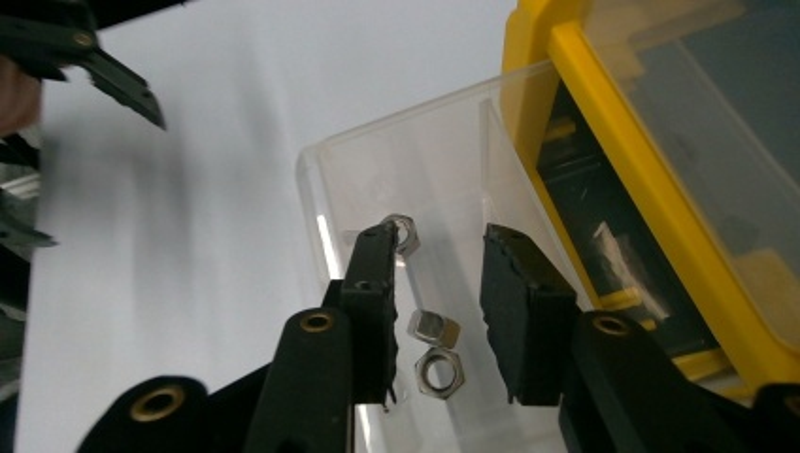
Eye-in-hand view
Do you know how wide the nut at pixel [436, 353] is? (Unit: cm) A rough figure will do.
2
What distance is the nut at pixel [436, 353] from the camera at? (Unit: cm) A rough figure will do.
18
